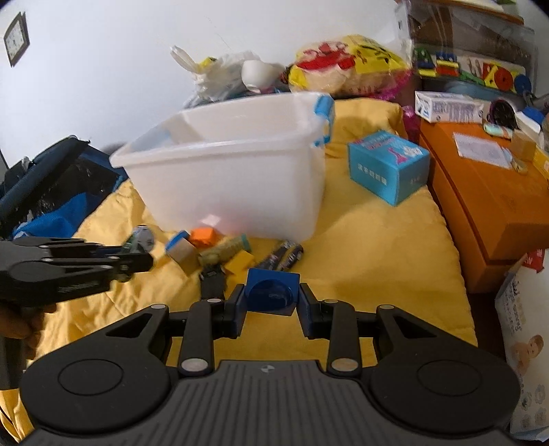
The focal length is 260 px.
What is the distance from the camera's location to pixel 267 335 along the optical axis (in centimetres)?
22.0

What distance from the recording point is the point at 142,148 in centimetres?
33.3

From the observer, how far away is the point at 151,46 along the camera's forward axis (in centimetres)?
63.7

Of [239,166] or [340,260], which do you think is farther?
[340,260]

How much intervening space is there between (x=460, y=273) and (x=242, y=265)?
9.30 inches

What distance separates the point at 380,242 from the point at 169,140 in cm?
35.6

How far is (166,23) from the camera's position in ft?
1.883

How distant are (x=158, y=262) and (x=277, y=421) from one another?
31.2cm

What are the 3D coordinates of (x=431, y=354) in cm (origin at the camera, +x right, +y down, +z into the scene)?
(4.3, 3.4, 5.4)

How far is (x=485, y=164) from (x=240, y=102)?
34.8 cm

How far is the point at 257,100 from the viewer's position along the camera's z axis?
1.147 feet

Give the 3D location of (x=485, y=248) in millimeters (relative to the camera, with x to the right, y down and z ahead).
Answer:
(208, 19, 184)

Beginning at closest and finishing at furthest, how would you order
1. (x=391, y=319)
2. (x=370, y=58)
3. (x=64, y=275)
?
(x=391, y=319)
(x=64, y=275)
(x=370, y=58)

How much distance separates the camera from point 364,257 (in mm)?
262

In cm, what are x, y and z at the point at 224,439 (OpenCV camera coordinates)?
(-0.9, 3.8, 3.4)

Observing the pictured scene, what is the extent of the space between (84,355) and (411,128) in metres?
0.531

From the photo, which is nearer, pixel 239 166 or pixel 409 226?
pixel 239 166

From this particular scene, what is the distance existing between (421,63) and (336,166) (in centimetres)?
27.8

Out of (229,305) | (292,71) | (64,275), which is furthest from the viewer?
(292,71)

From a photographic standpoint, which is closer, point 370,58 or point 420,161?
point 420,161

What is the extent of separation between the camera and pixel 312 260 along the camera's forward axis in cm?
27.8

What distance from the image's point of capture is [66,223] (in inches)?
21.85

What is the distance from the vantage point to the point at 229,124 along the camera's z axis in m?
0.389
